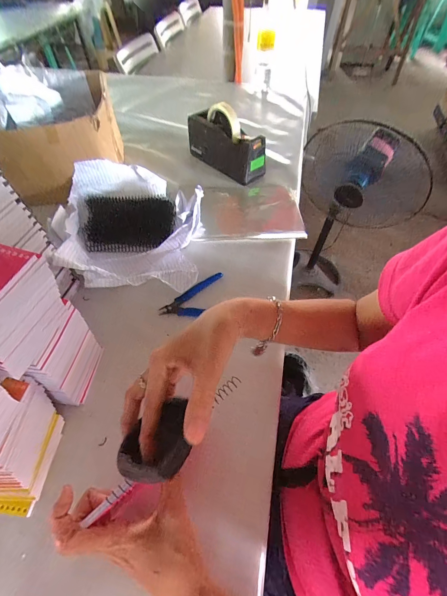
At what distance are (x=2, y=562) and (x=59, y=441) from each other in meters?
0.11

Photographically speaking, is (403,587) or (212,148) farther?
(212,148)

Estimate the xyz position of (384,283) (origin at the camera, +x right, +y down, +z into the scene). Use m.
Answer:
(0.179, -0.016, 0.308)

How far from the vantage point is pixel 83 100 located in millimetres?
614

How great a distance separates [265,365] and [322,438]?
12.4cm

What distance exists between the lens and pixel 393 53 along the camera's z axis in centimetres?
175.8

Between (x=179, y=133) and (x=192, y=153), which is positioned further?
(x=179, y=133)

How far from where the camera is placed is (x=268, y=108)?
0.97m

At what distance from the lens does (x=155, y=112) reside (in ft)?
3.67

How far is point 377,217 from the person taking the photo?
1.01m

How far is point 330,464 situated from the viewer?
0.947ft

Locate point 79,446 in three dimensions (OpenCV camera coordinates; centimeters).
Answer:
(-17.6, 18.2, 34.1)

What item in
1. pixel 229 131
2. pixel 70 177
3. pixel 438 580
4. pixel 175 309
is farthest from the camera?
pixel 229 131

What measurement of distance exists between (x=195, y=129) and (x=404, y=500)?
2.385 feet

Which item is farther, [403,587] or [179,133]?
[179,133]

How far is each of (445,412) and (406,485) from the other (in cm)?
5.9

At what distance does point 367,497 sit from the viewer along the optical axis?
0.22m

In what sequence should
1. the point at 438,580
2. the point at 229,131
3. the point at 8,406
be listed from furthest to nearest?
the point at 229,131
the point at 8,406
the point at 438,580

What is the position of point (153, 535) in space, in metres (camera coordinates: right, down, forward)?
(-0.061, 0.206, 0.241)

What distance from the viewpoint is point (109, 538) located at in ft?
0.77

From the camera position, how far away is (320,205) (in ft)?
3.35

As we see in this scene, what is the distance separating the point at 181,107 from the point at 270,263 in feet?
2.90

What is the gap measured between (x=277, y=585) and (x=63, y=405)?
397 millimetres
